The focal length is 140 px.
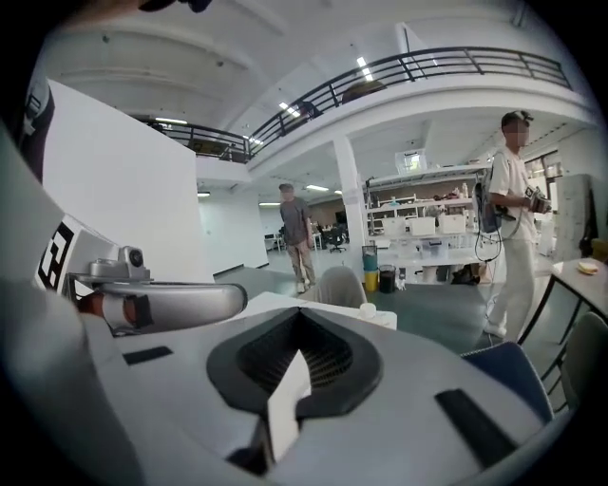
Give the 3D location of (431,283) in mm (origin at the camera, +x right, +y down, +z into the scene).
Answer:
(2126, 714, 1810)

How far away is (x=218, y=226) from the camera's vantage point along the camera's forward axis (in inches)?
155.12

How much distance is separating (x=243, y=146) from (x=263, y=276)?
3472mm

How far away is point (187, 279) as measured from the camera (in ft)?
3.446

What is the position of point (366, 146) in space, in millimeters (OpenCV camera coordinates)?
(1384, -1999, 2602)

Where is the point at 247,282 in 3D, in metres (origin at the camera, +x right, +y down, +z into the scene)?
(-1.305, 1.031, 3.258)

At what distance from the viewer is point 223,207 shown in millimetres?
4054

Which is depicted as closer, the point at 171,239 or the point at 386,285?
the point at 171,239

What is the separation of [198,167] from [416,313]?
426.1 centimetres

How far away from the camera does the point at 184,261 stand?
1051 mm

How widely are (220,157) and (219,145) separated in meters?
0.299

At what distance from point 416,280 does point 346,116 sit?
2864mm

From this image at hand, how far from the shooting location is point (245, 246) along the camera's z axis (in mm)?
4611

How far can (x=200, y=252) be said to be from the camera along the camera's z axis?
120.5 cm

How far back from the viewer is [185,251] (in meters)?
1.076

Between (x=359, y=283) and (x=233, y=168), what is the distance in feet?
11.590

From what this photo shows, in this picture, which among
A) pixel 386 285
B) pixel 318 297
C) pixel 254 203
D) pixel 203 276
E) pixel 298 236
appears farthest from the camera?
pixel 254 203

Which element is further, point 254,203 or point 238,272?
point 254,203

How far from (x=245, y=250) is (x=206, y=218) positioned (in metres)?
1.589

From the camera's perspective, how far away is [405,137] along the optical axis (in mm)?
2107

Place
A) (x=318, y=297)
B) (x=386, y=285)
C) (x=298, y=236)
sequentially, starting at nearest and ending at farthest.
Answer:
(x=318, y=297) → (x=386, y=285) → (x=298, y=236)

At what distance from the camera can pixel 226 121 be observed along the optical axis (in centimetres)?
373.9

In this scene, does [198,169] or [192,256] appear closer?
[192,256]
